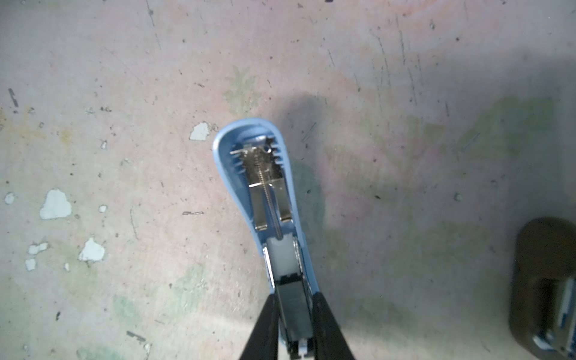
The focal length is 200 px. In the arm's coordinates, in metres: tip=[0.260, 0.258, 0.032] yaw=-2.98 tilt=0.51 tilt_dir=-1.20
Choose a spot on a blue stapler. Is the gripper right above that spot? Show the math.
Blue stapler: pixel (295, 308)
Going straight down, the gripper lands at: (290, 304)
Gap right in the image ≈ 0.002 m
Gap up in the image ≈ 0.000 m
Image right, in the arm's axes = (cos(yaw), sin(yaw)) = (cos(-2.98), sin(-2.98)) = (-0.987, -0.161)
Image up, in the arm's axes = (-sin(yaw), cos(yaw)) = (0.161, -0.987)
Move = gap right × image right + gap up × image up = 0.002 × (-0.987, -0.161) + 0.000 × (0.161, -0.987) = (-0.002, 0.000) m
Goal = tip + move = (0.260, 0.258) + (-0.002, 0.000) = (0.258, 0.258) m
Distance to move = √((-0.002)² + 0.000²) = 0.002 m
Lined up (within 0.02 m)? 0.002 < 0.02, so yes
